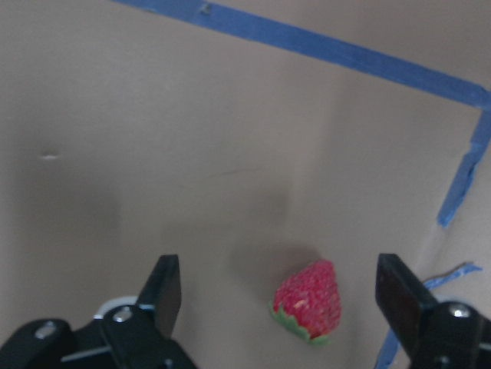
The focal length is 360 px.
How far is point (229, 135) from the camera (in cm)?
15.9
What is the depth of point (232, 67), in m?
0.152
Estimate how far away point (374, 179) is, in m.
0.170
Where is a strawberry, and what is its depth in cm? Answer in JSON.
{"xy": [305, 305], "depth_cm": 15.5}
